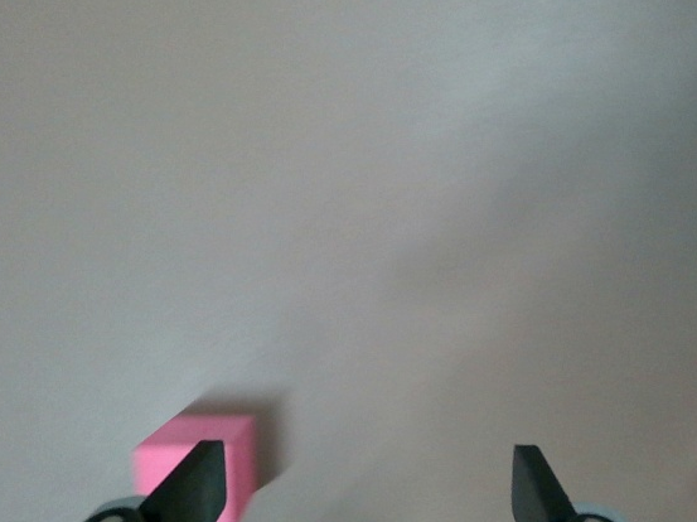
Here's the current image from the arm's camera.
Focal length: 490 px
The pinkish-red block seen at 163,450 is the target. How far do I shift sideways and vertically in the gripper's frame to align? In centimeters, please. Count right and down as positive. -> [-14.3, 5.7]
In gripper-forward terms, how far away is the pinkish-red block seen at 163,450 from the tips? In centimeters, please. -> 14.3
